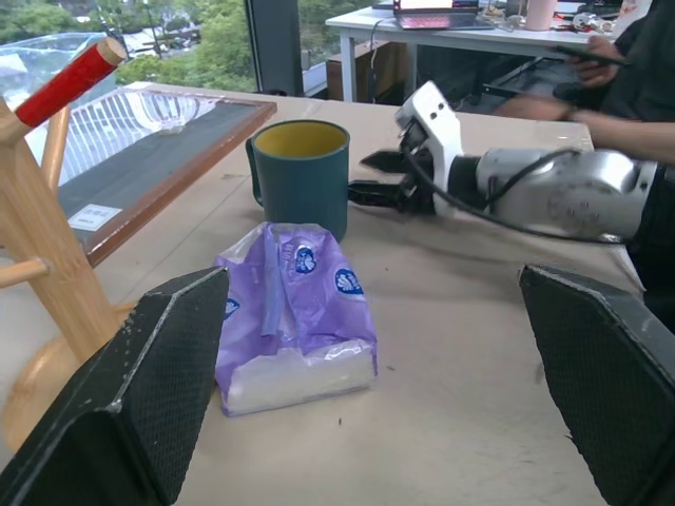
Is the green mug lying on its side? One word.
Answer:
No
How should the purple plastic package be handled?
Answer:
Grip gently, avoid tearing it
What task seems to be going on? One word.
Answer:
Grasping
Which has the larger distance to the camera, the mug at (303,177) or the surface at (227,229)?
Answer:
surface at (227,229)
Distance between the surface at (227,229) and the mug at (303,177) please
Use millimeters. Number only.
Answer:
128
